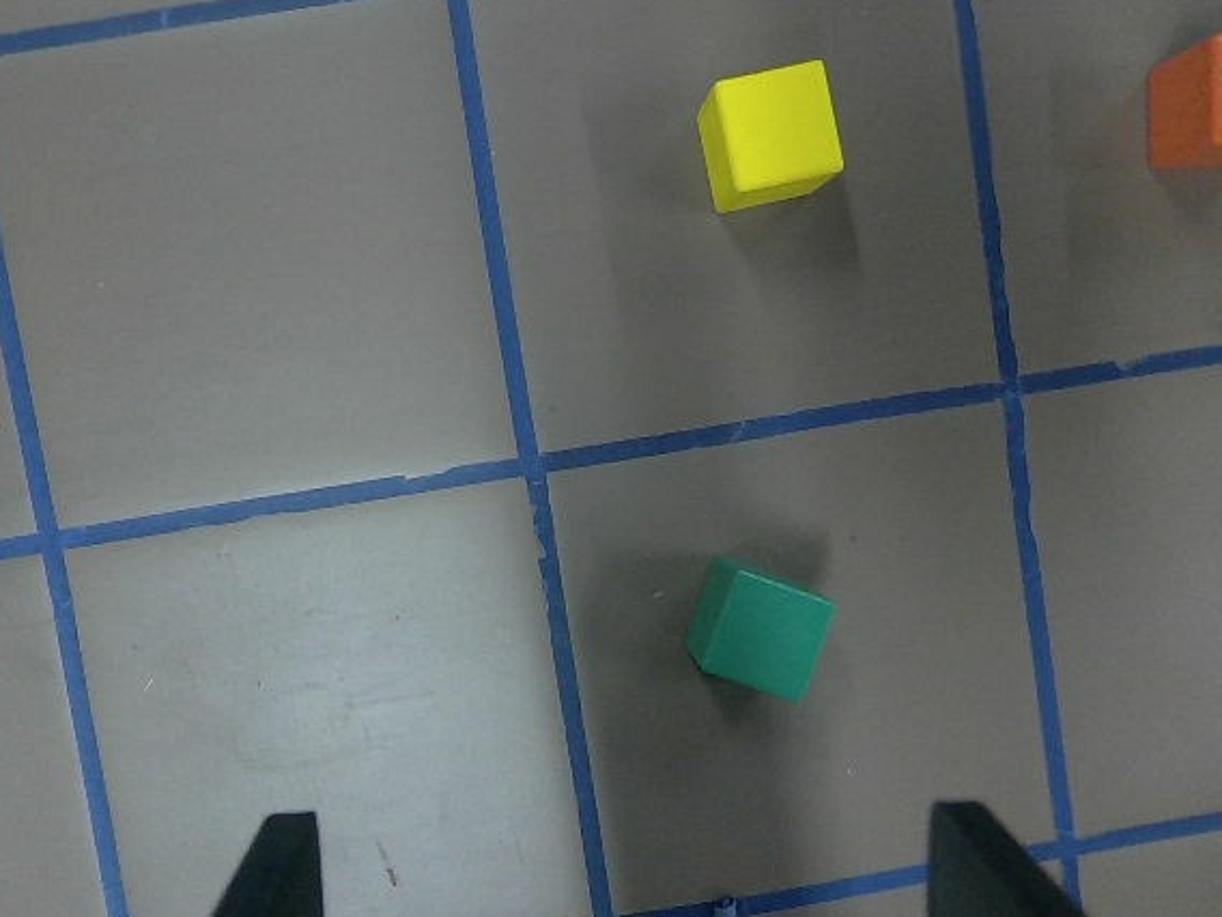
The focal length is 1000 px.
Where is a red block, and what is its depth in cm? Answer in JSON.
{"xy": [1186, 85], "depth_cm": 46.2}
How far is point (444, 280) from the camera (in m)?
0.484
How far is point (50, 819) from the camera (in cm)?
49.4
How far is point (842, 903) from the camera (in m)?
0.508
